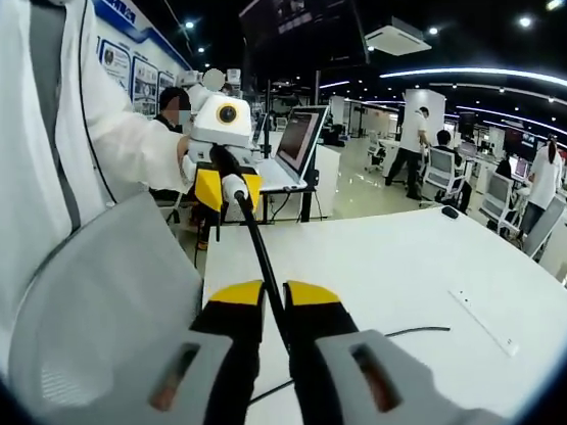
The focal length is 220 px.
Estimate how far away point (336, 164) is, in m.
2.17
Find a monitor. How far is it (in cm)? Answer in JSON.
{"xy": [303, 128], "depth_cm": 69.9}
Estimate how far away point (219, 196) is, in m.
0.20
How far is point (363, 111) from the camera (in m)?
5.25
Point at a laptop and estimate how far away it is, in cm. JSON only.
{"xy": [281, 172], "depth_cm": 74.7}
